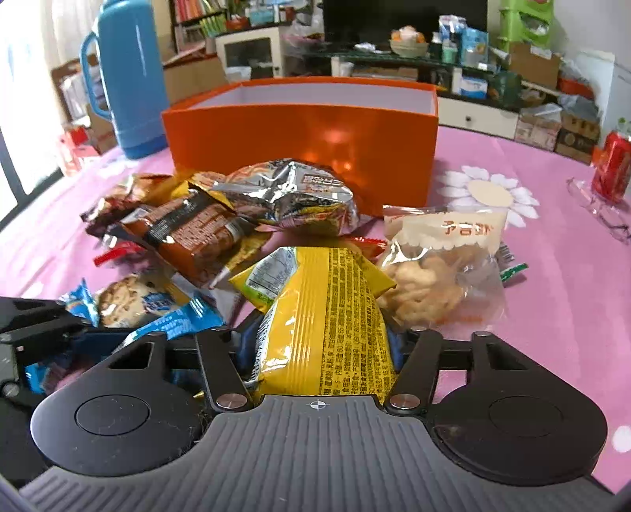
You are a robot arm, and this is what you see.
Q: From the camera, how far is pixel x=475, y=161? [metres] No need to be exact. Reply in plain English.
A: Seen from the camera, pixel x=475, y=161 lies at a depth of 0.37 m.
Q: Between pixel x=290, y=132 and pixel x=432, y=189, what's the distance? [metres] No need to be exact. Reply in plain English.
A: Measured in 3D, the distance from pixel x=290, y=132 to pixel x=432, y=189 is 0.17 m.
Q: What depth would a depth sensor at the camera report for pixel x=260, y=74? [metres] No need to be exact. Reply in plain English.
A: Along the camera's viewing axis, pixel x=260, y=74 is 1.65 m out.
